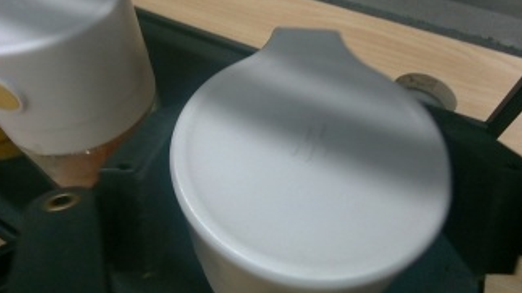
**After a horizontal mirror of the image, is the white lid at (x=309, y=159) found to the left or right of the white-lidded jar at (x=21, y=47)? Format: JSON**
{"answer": "left"}

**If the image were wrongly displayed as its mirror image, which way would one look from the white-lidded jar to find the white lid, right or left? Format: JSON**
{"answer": "left"}

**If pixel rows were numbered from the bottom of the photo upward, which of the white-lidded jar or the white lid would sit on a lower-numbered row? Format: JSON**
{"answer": "the white lid"}

